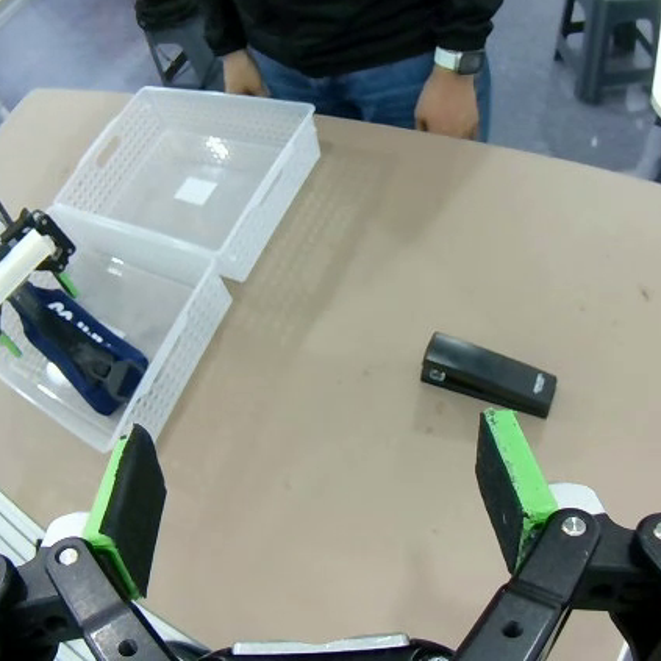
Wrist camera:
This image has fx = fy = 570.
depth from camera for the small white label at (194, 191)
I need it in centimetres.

It's 68.1 centimetres away.

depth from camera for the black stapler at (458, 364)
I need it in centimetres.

It's 45.7 centimetres away.

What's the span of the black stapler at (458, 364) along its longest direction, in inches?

close to 4.3 inches

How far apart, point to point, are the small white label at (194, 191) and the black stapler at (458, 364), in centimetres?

I get 41.5 centimetres.

